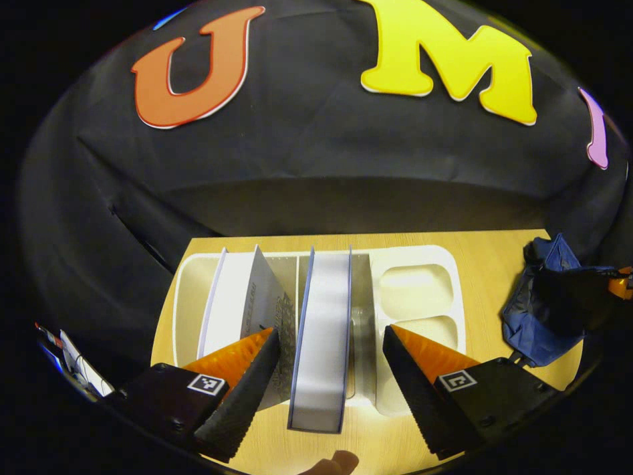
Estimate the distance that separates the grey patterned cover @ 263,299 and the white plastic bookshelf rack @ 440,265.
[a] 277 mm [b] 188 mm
b
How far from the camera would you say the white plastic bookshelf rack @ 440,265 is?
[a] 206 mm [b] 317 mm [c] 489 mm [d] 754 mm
a
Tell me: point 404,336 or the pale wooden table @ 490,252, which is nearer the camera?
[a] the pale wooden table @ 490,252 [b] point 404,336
b
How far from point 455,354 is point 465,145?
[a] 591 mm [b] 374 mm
b
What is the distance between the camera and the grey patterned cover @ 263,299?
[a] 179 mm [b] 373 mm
a
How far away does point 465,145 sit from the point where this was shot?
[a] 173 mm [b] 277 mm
b
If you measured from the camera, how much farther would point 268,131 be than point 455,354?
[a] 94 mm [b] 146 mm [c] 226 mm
c
